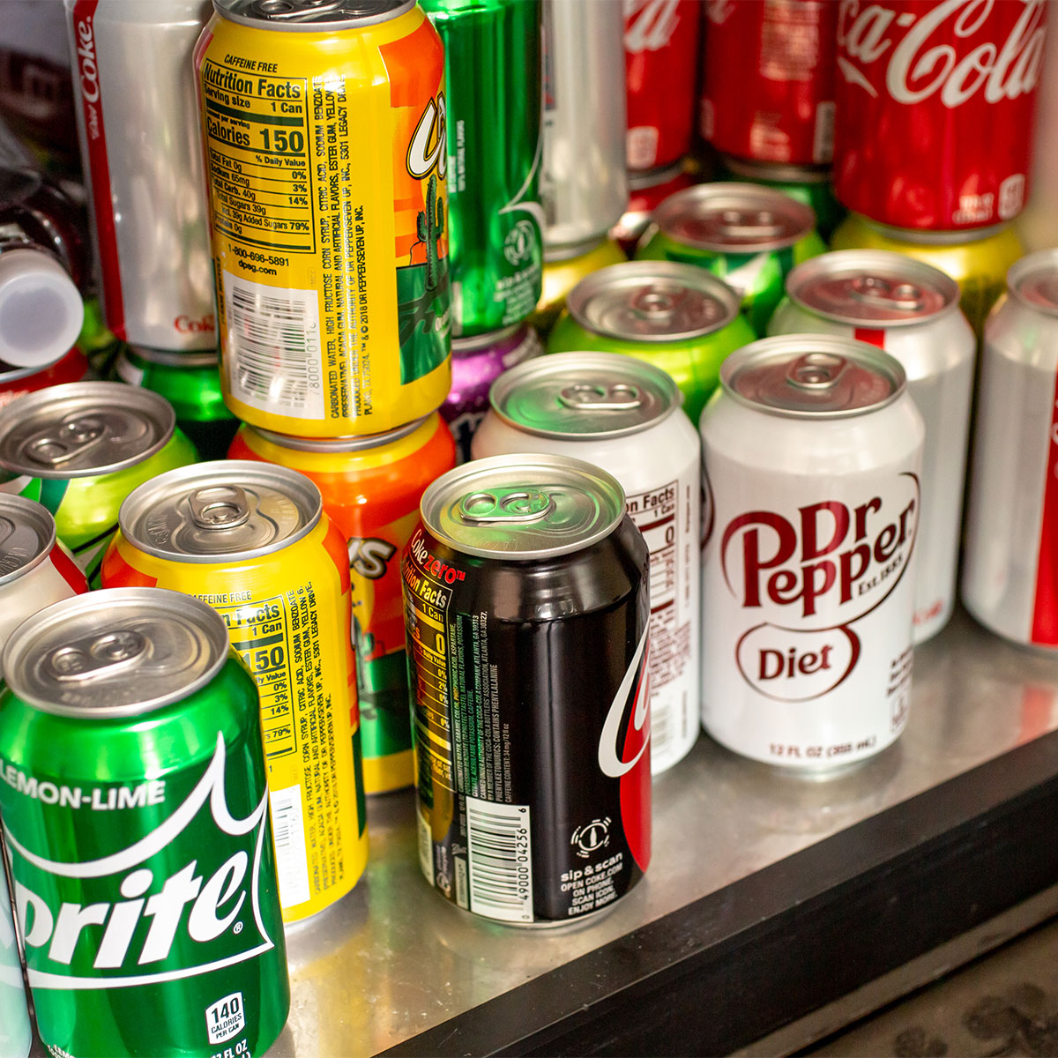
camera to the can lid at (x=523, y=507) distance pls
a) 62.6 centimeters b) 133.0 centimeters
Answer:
a
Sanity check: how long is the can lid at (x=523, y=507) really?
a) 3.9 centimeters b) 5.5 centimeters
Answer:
b
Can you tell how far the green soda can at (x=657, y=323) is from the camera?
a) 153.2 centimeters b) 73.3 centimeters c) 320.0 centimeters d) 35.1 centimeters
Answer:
b
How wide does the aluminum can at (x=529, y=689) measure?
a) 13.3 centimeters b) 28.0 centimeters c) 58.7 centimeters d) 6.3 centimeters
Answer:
d
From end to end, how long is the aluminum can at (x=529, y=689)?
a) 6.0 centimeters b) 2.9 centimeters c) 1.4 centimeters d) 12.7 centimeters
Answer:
d
